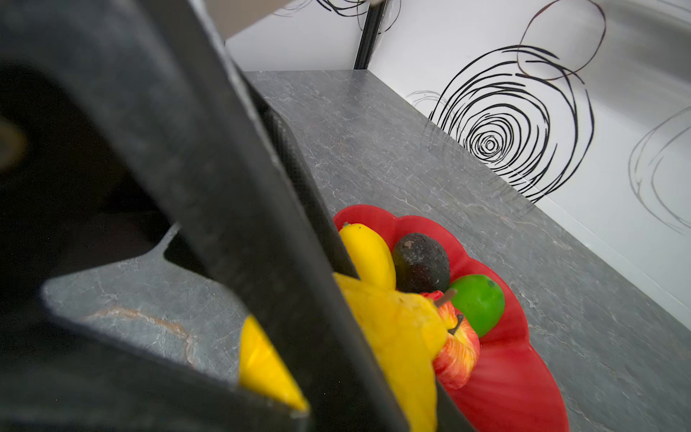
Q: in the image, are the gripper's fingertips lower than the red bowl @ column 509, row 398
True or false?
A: false
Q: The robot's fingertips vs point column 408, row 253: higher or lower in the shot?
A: lower
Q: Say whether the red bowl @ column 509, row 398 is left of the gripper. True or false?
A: false
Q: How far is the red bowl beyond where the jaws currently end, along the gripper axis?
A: ~5.7 centimeters
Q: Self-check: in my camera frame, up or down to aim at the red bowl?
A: down
